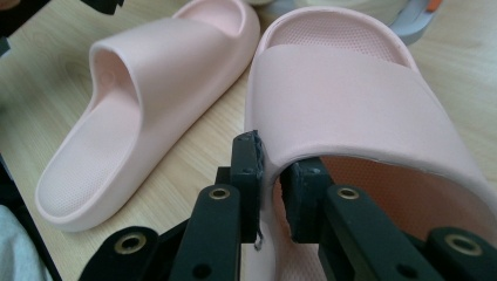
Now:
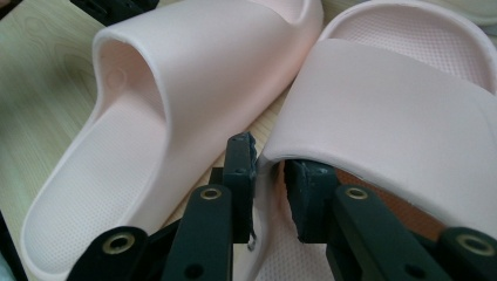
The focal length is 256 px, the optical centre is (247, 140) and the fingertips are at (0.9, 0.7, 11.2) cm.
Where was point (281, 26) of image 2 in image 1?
[224, 38]
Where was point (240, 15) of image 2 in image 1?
[193, 31]
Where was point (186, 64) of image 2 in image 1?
[152, 65]
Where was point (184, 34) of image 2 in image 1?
[152, 46]
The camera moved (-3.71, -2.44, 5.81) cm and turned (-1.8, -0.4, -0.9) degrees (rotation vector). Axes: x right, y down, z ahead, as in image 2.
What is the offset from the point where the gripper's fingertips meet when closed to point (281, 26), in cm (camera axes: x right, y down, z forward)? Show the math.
In image 1: (224, 38)
Lens distortion: small
With the camera's turn undone = (224, 38) rotated by (1.8, 0.4, 0.9) degrees = (227, 28)
Disparity in x = 227 - 281 = -54 px
Pixels from centre = 227 - 247 = -20 px
Depth = (focal length * move right - pixels from centre * move ahead) / disparity = (256 * (-3.71) - (-20) * 5.81) / (-54) = (-949.76 - (-116.2)) / (-54) = -833.56 / (-54) = 15.4 cm
Right of the camera = (x - centre x) * depth / focal length = (281 - 247) * 15.4 / 256 = 2.0 cm
Down from the camera = (y - centre y) * depth / focal length = (26 - 140) * 15.4 / 256 = -6.9 cm
From the fingertips = (right, down, depth) - fingertips = (2.0, -6.9, 15.4) - (0.9, 0.7, 11.2) = (1.1, -7.6, 4.2) cm
Would closing now pinch that exact spot? no
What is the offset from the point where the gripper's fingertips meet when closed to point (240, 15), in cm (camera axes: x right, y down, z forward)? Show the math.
In image 1: (193, 31)
Lens distortion: small
With the camera's turn undone = (193, 31) rotated by (1.8, 0.4, 0.9) degrees = (196, 21)
Disparity in x = 196 - 240 = -44 px
Pixels from centre = 196 - 247 = -51 px
Depth = (focal length * move right - pixels from centre * move ahead) / disparity = (256 * (-3.71) - (-51) * 5.81) / (-44) = (-949.76 - (-296.31)) / (-44) = -653.45 / (-44) = 14.9 cm
Right of the camera = (x - centre x) * depth / focal length = (240 - 247) * 14.9 / 256 = -0.4 cm
Down from the camera = (y - centre y) * depth / focal length = (15 - 140) * 14.9 / 256 = -7.3 cm
From the fingertips = (right, down, depth) - fingertips = (-0.4, -7.3, 14.9) - (0.9, 0.7, 11.2) = (-1.3, -8.0, 3.7) cm
Would closing now pinch that exact spot? no
